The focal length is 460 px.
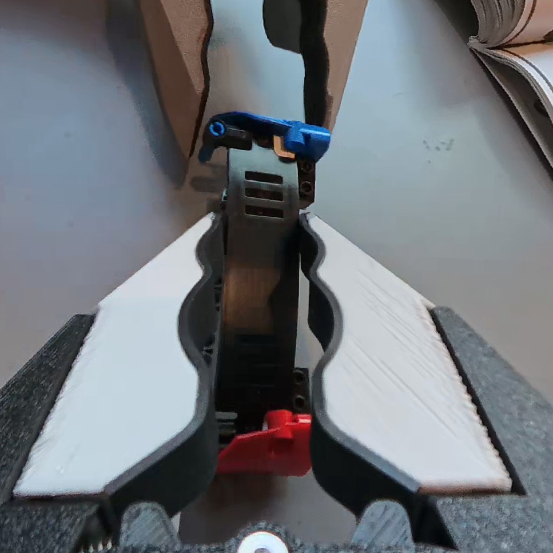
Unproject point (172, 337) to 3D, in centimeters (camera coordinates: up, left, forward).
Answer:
(-1.2, 2.0, 8.7)

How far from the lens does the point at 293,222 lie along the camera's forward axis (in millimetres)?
149

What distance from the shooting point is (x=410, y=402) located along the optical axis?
7.6 centimetres

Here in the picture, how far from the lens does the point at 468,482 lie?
0.07 meters

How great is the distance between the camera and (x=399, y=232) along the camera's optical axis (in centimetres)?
20.8

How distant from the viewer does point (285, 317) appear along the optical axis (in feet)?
0.48

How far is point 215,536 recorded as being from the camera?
14.8cm

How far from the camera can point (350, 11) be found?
16.5 cm

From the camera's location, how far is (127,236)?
0.18 m

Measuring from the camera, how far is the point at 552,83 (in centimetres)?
23.5
